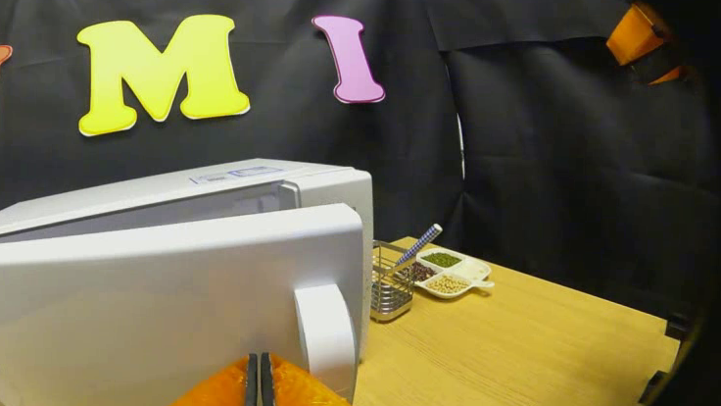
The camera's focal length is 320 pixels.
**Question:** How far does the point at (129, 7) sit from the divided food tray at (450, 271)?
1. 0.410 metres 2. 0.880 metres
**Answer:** 2.

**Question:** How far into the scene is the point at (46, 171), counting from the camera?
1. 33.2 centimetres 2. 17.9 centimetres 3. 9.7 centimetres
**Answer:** 1.

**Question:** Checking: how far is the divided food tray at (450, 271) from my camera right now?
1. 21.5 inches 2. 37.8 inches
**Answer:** 1.

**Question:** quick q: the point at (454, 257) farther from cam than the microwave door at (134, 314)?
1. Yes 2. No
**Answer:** 1.

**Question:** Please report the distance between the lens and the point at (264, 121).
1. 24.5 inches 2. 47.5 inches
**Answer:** 1.

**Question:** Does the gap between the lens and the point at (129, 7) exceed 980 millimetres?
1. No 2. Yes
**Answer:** 1.

